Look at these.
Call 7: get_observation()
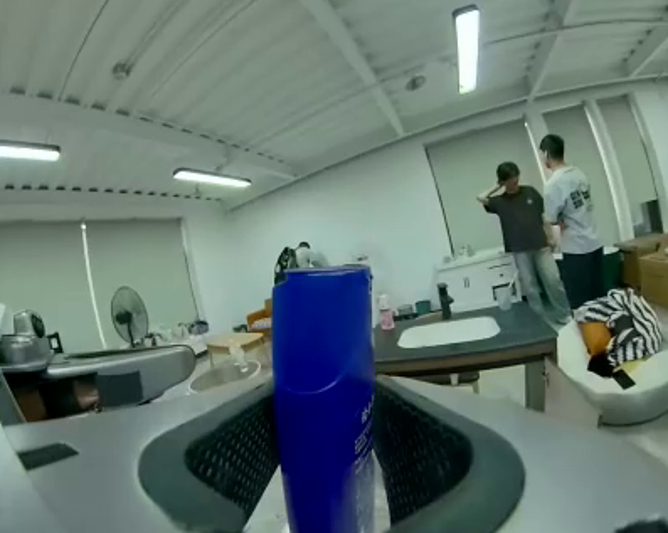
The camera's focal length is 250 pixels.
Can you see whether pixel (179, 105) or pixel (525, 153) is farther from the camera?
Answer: pixel (525, 153)
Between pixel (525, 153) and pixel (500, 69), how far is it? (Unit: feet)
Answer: approximately 4.0 feet
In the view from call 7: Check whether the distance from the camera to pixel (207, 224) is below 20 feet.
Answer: yes
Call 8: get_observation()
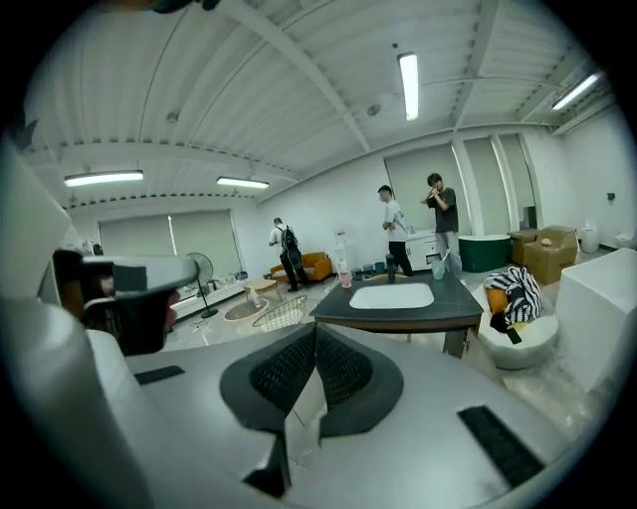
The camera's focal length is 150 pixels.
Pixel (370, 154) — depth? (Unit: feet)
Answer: approximately 9.4 feet
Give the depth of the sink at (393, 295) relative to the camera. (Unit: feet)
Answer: approximately 2.5 feet
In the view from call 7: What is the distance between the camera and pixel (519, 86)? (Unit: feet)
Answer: approximately 8.1 feet
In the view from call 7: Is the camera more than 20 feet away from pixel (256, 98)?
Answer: no
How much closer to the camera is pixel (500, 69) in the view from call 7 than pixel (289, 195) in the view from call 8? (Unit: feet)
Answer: 6.6 feet
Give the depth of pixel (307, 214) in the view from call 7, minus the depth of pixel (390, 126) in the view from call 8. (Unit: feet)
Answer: 7.1 feet
